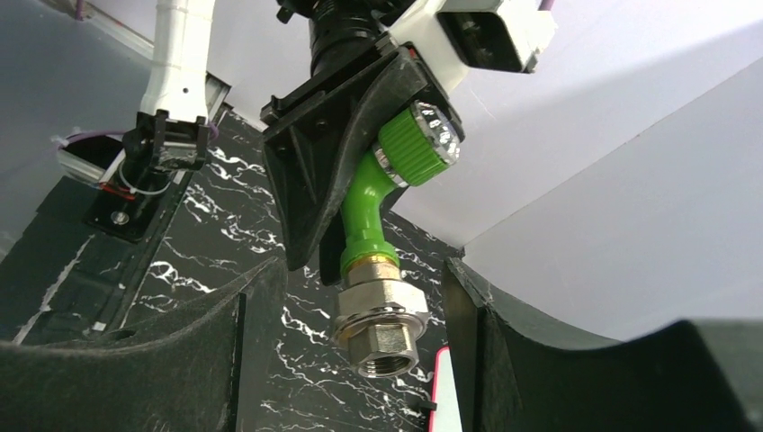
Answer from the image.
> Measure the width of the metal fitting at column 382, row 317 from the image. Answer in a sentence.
I'd estimate 3.6 cm.
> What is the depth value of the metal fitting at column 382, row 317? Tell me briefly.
Around 14.7 cm.
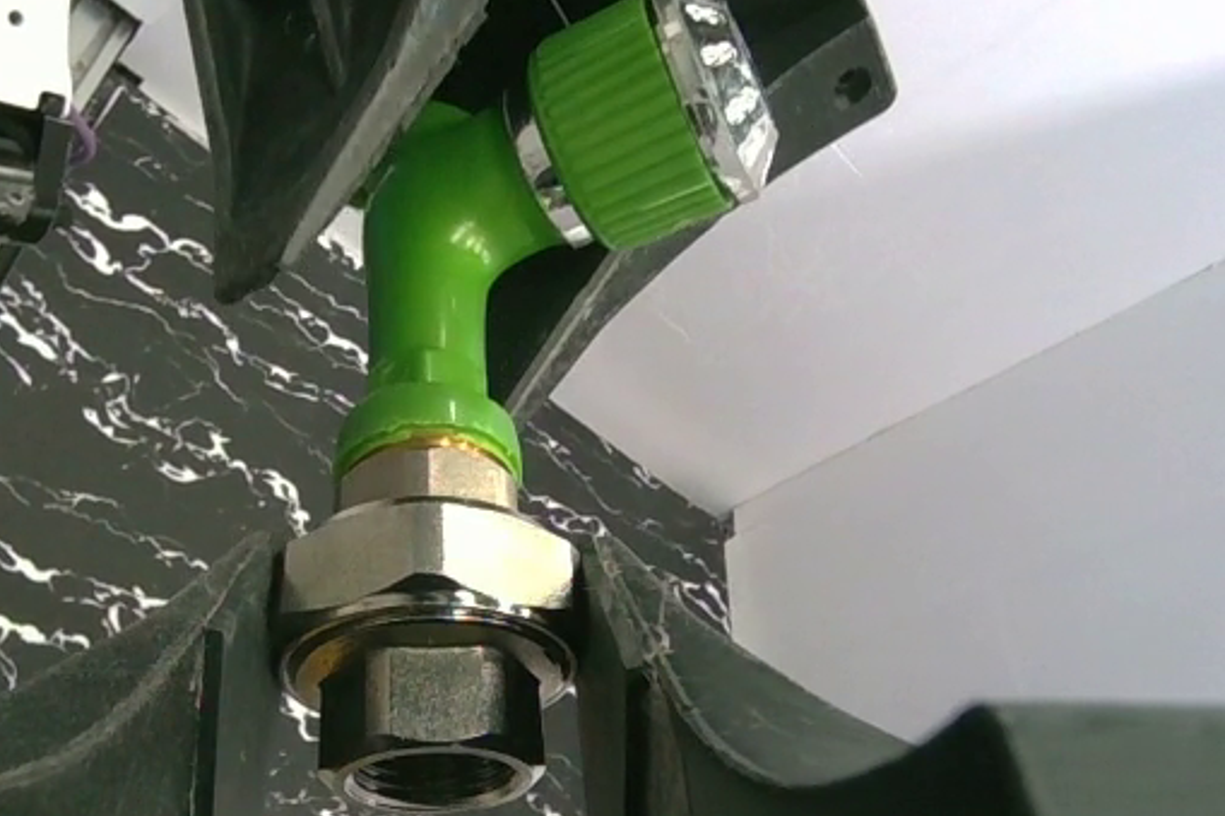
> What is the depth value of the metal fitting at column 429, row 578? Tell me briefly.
Around 12.0 cm.
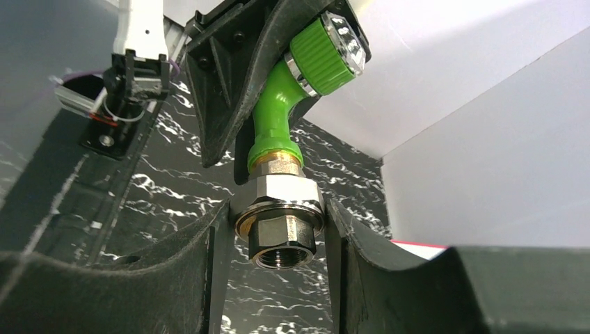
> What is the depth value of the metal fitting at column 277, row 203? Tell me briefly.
Around 11.7 cm.
